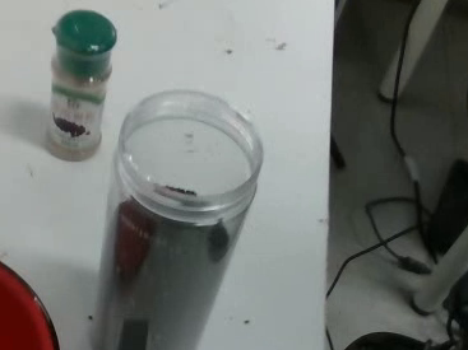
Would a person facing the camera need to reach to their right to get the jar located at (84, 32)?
Yes
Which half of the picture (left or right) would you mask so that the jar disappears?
Left
